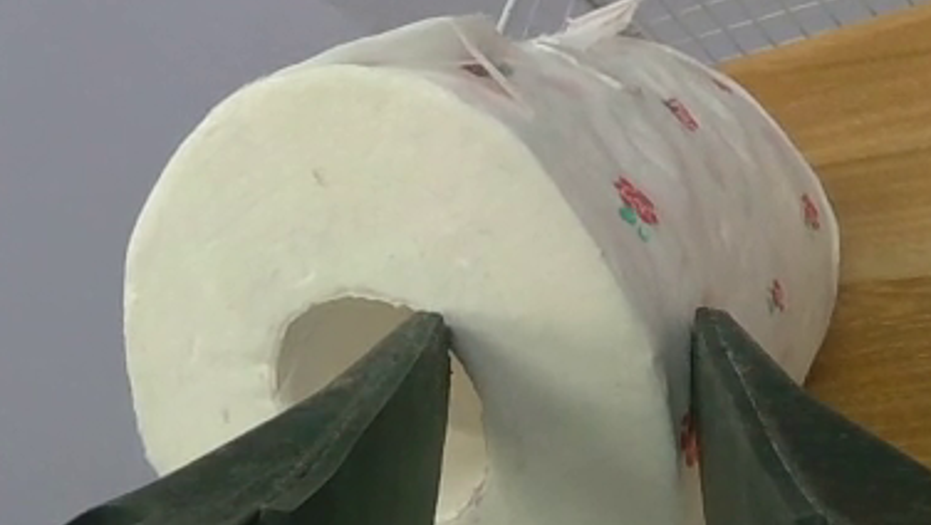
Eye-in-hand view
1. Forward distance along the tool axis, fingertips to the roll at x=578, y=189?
Approx. 0.4 in.
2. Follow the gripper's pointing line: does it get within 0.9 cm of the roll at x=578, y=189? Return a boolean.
False
